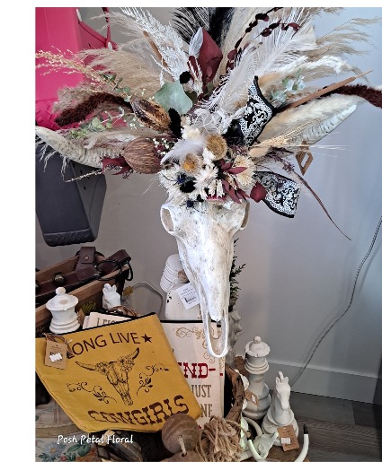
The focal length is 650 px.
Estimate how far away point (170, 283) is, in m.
1.989
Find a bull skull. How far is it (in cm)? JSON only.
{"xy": [208, 257], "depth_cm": 166.3}
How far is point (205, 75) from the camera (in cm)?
165.8
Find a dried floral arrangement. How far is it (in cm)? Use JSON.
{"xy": [211, 101], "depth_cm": 159.4}
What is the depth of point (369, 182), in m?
2.340
